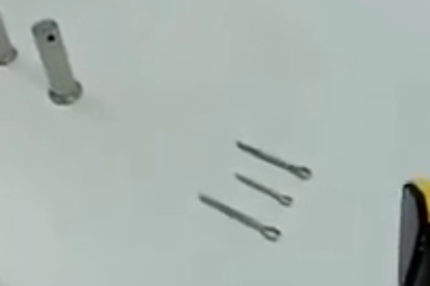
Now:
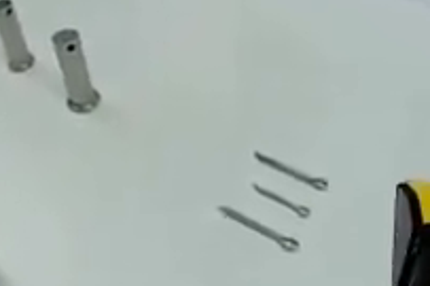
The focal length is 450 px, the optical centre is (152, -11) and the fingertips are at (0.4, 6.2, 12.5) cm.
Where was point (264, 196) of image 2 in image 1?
[247, 185]
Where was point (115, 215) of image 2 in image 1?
[97, 206]
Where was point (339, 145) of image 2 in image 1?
[323, 133]
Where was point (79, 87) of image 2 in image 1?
[60, 78]
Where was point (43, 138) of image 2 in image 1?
[26, 131]
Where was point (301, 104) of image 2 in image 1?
[285, 93]
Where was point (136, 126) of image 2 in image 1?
[120, 117]
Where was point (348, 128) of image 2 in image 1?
[332, 116]
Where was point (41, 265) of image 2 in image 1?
[27, 258]
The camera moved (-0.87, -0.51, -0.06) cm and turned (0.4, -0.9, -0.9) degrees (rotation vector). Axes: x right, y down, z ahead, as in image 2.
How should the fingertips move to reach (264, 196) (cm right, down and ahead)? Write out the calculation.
Match in image 1: (247, 185)
Lens distortion: too large to triangulate
Estimated depth ≈ 24.8 cm
Right of the camera ≈ 6.8 cm
Down from the camera ≈ 12.6 cm
Offset = (right, down, depth) - fingertips = (6.8, 12.6, 24.8) - (0.4, 6.2, 12.5) = (6.4, 6.4, 12.3) cm
Would closing now pinch that exact spot? no
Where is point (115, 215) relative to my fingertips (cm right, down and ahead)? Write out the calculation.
Match in image 1: (97, 206)
Lens distortion: too large to triangulate
Estimated depth ≈ 25.0 cm
Right of the camera ≈ -2.3 cm
Down from the camera ≈ 13.8 cm
Offset = (right, down, depth) - fingertips = (-2.3, 13.8, 25.0) - (0.4, 6.2, 12.5) = (-2.7, 7.6, 12.5) cm
Would closing now pinch that exact spot? no
